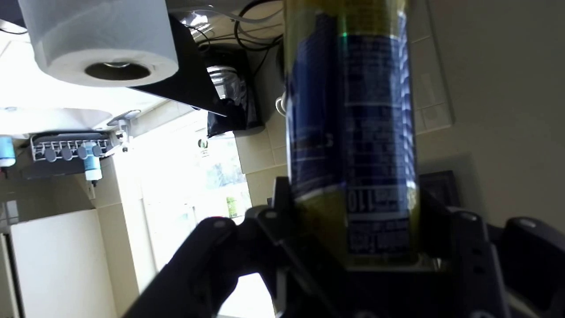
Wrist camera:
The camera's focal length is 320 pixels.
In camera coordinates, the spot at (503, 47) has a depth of 0.636 meters.
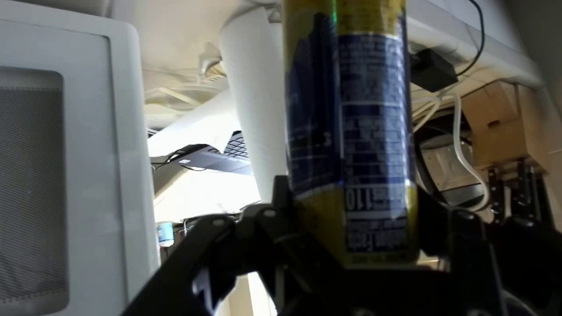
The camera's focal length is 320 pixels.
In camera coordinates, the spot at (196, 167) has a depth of 0.741 meters.
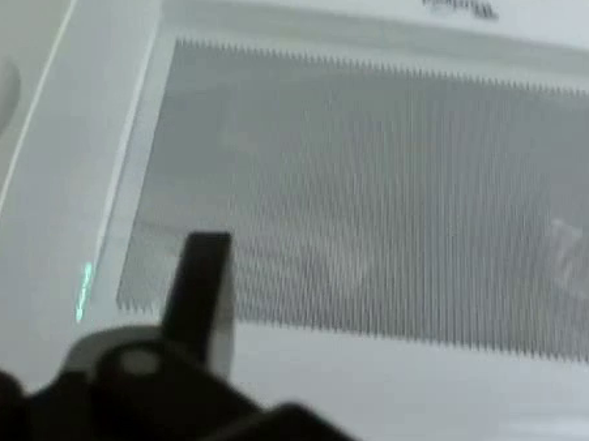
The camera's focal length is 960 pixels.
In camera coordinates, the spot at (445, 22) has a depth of 0.486 meters.
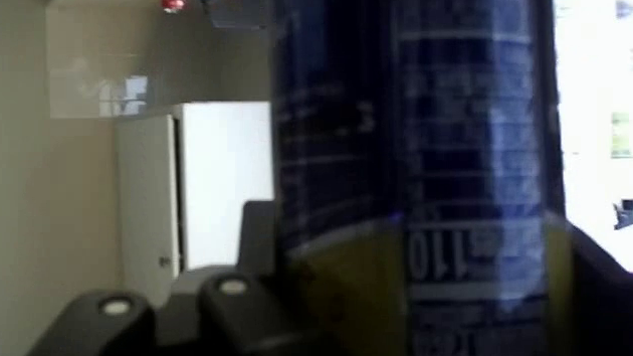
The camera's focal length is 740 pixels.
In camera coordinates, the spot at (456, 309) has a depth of 0.123 meters.
